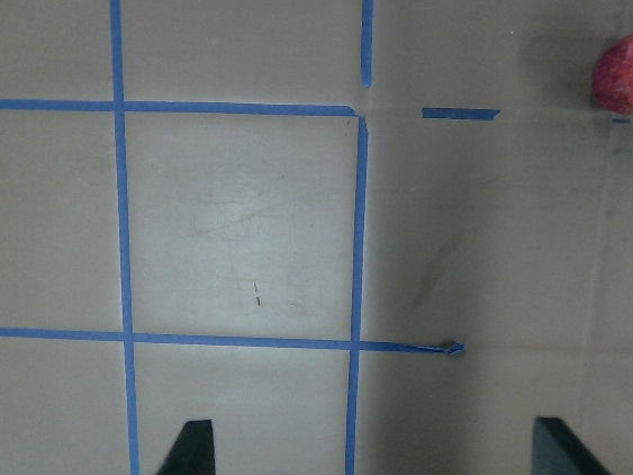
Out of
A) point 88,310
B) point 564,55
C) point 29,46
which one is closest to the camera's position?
point 564,55

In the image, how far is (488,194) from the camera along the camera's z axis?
0.505 meters

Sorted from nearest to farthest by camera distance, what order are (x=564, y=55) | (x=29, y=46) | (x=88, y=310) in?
(x=564, y=55) → (x=29, y=46) → (x=88, y=310)

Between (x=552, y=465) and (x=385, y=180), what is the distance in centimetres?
39.6

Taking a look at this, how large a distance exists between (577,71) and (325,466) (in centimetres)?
47.9

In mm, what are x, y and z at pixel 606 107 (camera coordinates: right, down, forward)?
(267, -120, 467)

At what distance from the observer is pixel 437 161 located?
50.3 cm

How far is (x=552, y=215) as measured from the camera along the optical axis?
504 mm

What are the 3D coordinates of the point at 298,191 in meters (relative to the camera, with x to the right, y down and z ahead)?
(-0.018, -0.045, 0.518)

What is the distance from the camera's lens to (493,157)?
1.633 ft

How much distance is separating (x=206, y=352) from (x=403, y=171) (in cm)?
27.9

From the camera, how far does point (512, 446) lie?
1.809 feet

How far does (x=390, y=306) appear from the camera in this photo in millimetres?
533

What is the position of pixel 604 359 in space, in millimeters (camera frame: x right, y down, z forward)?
(298, 126, 526)

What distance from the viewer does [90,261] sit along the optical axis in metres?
0.547

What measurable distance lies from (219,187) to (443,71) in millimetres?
244

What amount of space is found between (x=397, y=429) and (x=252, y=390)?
0.529 ft

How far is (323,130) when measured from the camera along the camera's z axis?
50.5cm

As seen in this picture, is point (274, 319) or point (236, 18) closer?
point (236, 18)

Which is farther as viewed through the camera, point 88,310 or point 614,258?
point 88,310

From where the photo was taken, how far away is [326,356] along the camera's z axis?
1.795ft

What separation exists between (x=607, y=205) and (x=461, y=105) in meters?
0.175

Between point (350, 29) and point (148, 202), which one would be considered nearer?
point (350, 29)
